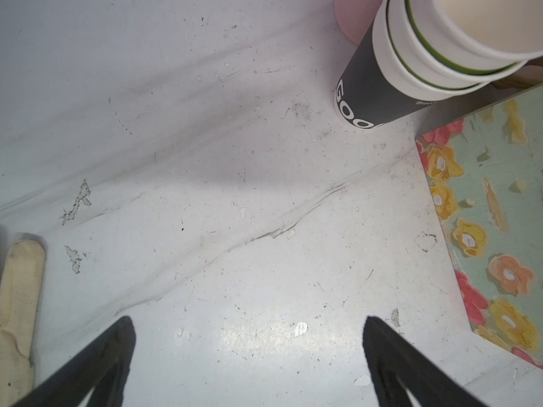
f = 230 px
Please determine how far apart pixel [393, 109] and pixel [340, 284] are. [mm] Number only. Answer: 165
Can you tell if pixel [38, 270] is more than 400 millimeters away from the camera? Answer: no
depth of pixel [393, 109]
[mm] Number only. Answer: 193
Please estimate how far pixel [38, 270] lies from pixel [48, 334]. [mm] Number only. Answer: 63
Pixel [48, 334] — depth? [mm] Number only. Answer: 212
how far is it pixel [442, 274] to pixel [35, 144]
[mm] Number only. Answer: 453
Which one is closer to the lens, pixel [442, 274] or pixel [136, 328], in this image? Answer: pixel [136, 328]
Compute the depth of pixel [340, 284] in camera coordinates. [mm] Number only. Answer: 254
